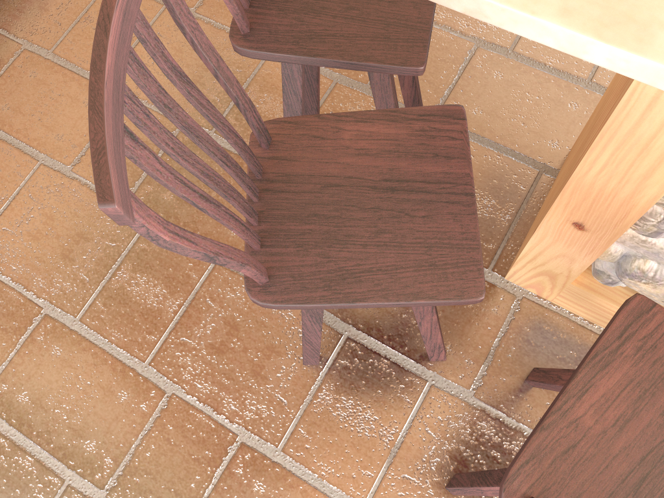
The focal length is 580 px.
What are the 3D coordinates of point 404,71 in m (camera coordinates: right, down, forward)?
(0.15, -0.36, 1.16)

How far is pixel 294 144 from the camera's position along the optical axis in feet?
3.66

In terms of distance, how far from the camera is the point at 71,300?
1.97m

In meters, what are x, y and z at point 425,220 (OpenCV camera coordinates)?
(0.17, -0.05, 1.04)

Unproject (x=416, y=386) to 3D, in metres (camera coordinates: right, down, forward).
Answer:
(0.26, 0.42, 1.77)

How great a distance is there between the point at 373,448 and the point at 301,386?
0.94 ft

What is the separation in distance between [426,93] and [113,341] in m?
1.40

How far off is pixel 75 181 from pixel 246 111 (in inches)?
54.3

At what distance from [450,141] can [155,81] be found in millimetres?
558

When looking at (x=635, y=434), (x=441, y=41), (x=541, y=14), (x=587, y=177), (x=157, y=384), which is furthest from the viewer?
(x=441, y=41)

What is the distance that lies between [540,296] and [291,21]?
3.79 feet

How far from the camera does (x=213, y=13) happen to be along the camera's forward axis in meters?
2.34

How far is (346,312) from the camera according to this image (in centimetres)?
187

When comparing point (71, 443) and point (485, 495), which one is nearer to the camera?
point (485, 495)

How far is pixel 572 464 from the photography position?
88 centimetres

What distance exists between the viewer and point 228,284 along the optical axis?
6.36 ft

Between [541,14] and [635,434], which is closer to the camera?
[541,14]

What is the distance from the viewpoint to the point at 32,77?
232 cm

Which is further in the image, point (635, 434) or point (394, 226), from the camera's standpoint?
point (394, 226)

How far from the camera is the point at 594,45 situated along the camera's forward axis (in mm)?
670

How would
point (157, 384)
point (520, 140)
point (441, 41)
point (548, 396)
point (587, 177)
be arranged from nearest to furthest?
1. point (587, 177)
2. point (548, 396)
3. point (157, 384)
4. point (520, 140)
5. point (441, 41)

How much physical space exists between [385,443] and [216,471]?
519mm

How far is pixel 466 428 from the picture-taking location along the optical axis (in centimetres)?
172
